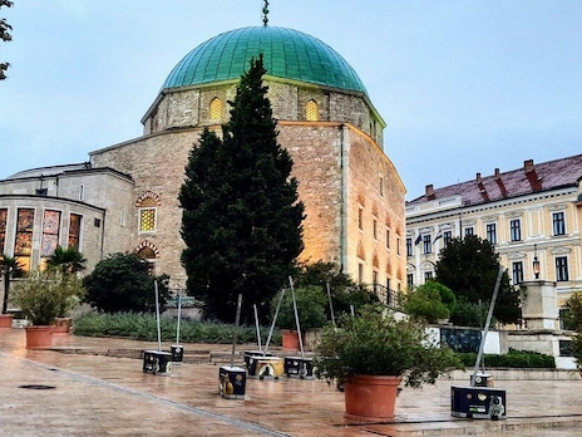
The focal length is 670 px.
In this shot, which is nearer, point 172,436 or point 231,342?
point 172,436

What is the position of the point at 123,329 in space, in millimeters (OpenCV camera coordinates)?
(-5906, 3897, 23472)

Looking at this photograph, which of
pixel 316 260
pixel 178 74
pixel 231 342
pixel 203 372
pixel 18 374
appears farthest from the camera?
pixel 178 74

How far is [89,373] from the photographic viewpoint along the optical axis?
1340cm

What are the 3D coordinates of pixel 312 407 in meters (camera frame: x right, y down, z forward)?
(0.32, 2.80, 10.02)

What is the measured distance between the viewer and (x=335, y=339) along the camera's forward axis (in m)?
9.01

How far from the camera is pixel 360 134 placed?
119ft

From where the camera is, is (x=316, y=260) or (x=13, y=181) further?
(x=13, y=181)

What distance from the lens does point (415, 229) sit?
176ft

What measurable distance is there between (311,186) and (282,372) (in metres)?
20.2

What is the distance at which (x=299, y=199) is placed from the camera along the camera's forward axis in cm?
3467

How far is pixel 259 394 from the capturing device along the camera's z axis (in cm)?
1150

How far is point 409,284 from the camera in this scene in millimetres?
51121

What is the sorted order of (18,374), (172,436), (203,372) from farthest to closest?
(203,372), (18,374), (172,436)

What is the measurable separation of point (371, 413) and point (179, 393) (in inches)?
136

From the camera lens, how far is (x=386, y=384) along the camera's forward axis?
879 cm

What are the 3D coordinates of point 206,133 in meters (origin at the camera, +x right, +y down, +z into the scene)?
(-3.69, -3.69, 28.74)

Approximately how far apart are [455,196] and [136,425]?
46775 mm

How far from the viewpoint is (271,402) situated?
10.5 metres

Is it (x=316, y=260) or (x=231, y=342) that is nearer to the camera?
(x=231, y=342)

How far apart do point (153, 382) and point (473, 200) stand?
41.5 m

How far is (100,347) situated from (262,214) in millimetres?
8495

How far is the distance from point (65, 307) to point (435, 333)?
36.2 ft
